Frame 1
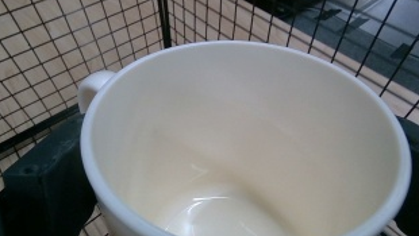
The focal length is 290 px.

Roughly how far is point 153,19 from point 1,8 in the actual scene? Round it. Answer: 18 cm
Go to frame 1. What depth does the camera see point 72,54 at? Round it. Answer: 28 cm
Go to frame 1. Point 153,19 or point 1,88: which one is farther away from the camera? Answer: Point 153,19
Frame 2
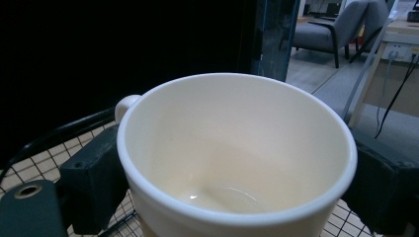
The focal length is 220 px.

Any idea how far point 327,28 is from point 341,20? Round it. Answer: 17 cm
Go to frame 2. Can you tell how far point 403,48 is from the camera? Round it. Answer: 109 cm
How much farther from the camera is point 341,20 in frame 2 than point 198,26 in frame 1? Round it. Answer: 171 cm
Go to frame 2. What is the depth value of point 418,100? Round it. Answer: 113 cm
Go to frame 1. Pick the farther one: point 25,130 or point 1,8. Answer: Point 1,8
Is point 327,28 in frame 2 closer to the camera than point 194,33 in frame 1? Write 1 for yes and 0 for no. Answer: 0
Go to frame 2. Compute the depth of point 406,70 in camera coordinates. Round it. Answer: 112 cm
